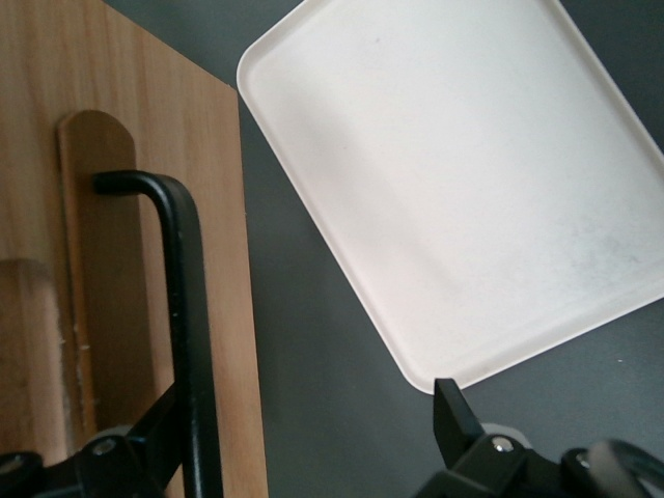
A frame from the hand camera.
Could you estimate how far the handle bar at 187,301 is from the camera? 12.1 centimeters.
How much distance separates the camera from the spot at pixel 444,245? 36.7 centimeters.
What is the distance between the camera and the spot at pixel 561,396? 35.0 centimeters.
